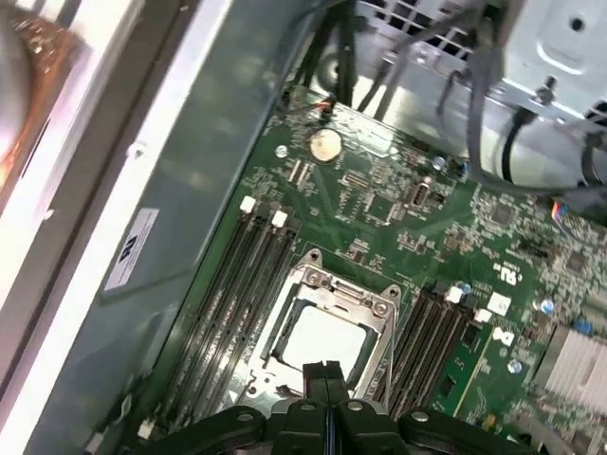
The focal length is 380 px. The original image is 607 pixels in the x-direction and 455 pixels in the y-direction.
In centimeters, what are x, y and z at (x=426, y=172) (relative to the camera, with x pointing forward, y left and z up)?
(24.2, -8.0, 3.8)

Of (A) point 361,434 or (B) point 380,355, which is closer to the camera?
(A) point 361,434

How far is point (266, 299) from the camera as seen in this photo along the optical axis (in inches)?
9.29

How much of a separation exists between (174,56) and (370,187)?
0.17m

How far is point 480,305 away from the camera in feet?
0.77

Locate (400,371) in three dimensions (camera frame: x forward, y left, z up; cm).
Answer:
(23.7, -6.3, -8.8)

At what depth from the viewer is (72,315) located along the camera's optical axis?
8.8 cm

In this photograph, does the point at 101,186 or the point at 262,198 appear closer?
the point at 101,186

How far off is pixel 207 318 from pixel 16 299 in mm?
155

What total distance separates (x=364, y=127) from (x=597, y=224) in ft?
0.54

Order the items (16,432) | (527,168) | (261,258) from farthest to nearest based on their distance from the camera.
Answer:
(527,168) → (261,258) → (16,432)

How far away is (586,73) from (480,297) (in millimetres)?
137

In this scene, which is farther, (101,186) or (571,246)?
(571,246)

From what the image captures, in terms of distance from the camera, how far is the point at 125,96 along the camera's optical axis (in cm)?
8.8

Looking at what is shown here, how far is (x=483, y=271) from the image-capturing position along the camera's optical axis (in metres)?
0.24

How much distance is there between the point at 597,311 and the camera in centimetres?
24.4

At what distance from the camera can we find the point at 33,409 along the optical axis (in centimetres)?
8.8

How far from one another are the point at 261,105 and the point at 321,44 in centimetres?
7.8

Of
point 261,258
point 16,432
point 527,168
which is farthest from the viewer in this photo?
point 527,168

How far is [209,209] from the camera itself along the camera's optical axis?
207mm

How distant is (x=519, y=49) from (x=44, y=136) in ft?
0.95

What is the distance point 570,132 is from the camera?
0.848 ft

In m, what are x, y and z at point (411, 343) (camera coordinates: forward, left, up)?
(0.237, -0.069, -0.071)
